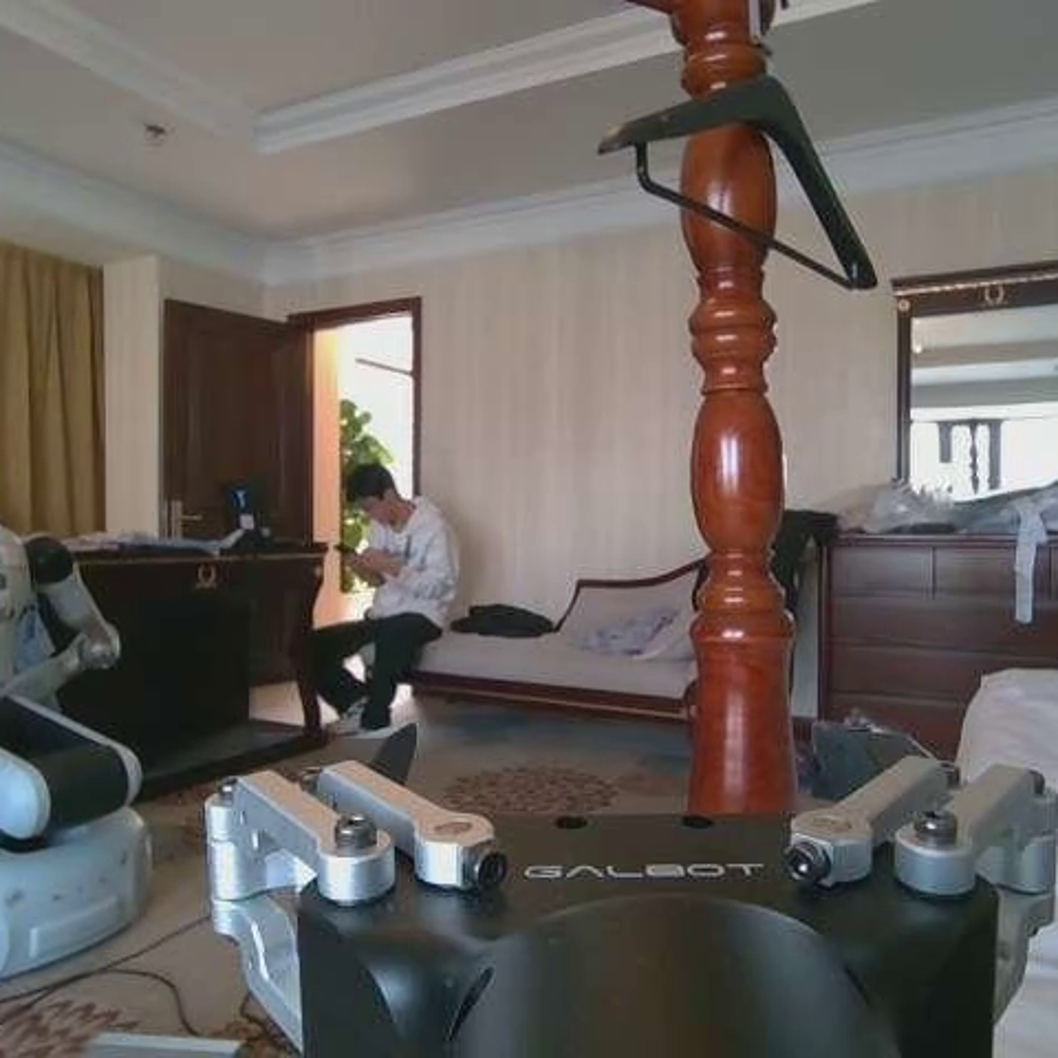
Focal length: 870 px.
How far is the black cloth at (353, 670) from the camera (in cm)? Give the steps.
Real size: about 45.0 cm
Endpoints: (332, 704), (386, 618)
Size in the image = sqrt((386 - 332)^2 + (704 - 618)^2) = 102 px
Distance = focal length * real size / size in the image = 870 * 45.0 / 102 = 383.8 cm
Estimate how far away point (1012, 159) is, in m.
3.334
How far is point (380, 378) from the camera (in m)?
5.029
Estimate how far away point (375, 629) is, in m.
3.635
